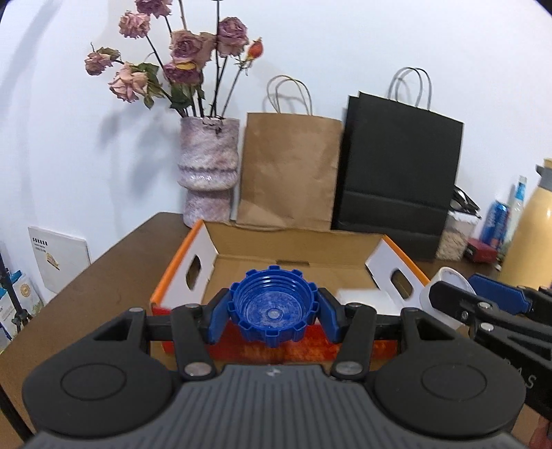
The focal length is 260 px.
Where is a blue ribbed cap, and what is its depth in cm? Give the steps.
Location: (272, 305)
Opposite edges: (230, 297), (317, 316)
Span in the image = √((317 - 230)² + (316 - 297)²) = 89 px
True span ≈ 4.9 cm
Distance = focal length × true span / span in the image = 260 × 4.9 / 89 = 14.3 cm
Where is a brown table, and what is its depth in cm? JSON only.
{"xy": [103, 276], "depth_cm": 34.3}
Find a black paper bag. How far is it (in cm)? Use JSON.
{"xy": [400, 172], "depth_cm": 46.6}
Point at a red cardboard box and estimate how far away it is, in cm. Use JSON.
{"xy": [214, 273], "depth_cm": 40.0}
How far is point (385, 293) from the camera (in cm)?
32.0
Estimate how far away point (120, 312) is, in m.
0.284
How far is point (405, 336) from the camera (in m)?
0.074
